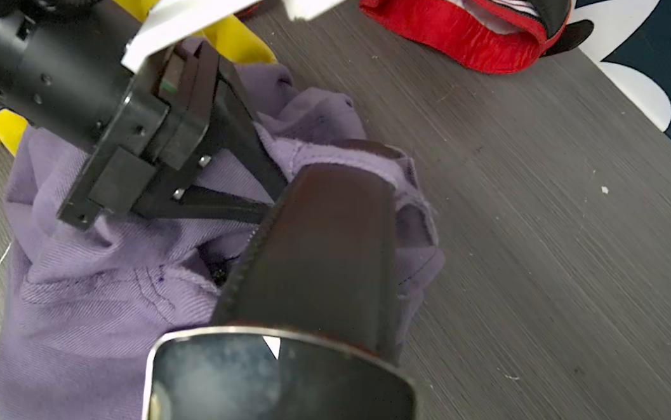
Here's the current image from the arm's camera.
closer to viewer the spot at pixel <655, 52> vs the spot at pixel <113, 273> - The spot at pixel <113, 273>
camera depth of the spot at pixel <600, 399> - 393 mm
farther from lens, the spot at pixel <648, 50> or the spot at pixel <444, 206> - The spot at pixel <648, 50>
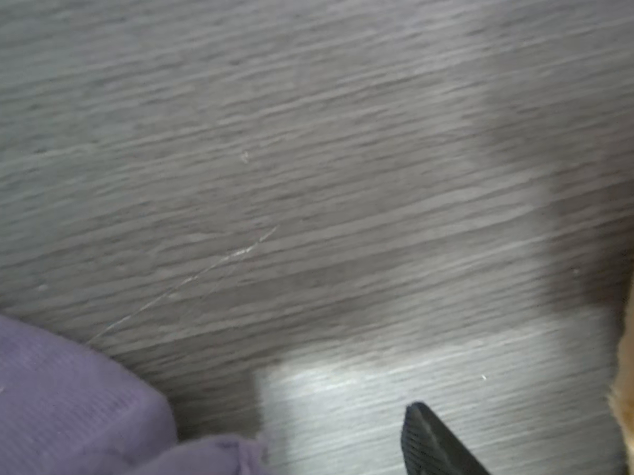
closer to viewer the spot at pixel <516, 409> vs the spot at pixel <215, 220> - The spot at pixel <215, 220>
camera depth of the spot at pixel <601, 204> - 106 mm
farther from lens, the spot at pixel <573, 461> or the spot at pixel <252, 271> - The spot at pixel <573, 461>
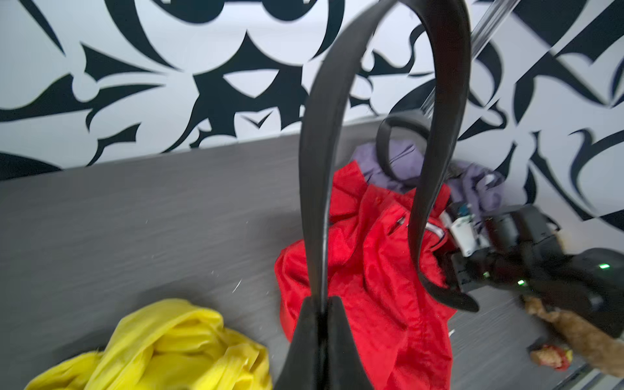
closer to viewer the spot at pixel <555, 33> vs the spot at pixel <490, 263> - The spot at pixel <490, 263>
camera depth of the spot at pixel <564, 332> - 470 mm
farther from lens, the spot at pixel <224, 122> or the spot at pixel <155, 262> - The spot at pixel <224, 122>
